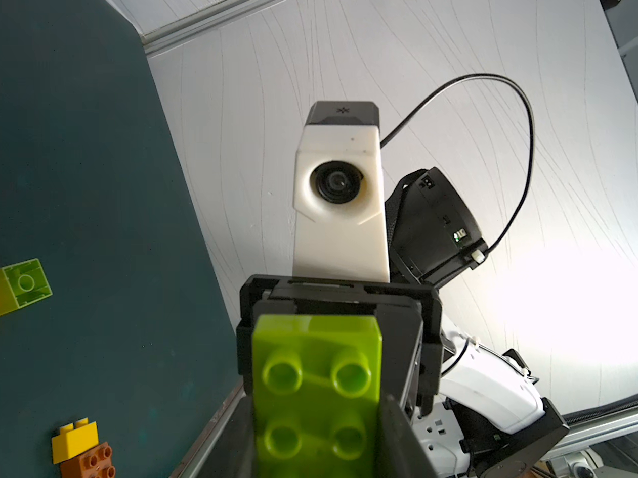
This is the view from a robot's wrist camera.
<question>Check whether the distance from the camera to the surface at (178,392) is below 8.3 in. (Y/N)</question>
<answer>N.</answer>
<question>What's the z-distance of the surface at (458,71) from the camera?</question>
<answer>27.8 in.</answer>
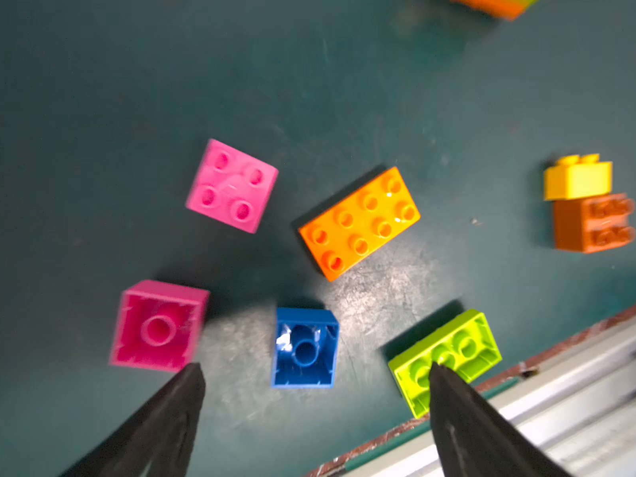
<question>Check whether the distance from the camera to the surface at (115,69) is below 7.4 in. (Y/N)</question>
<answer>Y.</answer>
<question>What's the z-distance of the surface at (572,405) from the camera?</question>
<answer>7.7 in.</answer>
